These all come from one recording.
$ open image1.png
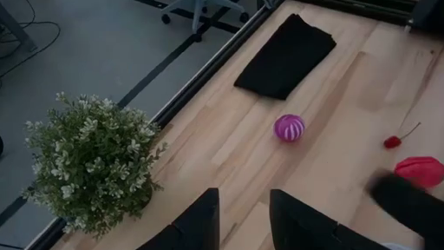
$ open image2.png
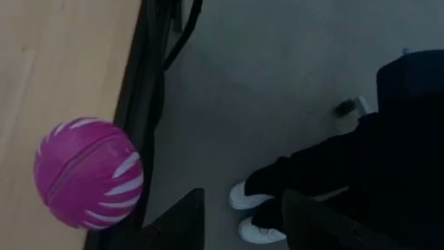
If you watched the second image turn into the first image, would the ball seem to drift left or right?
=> right
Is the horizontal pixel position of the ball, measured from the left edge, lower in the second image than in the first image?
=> yes
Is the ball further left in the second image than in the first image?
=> yes
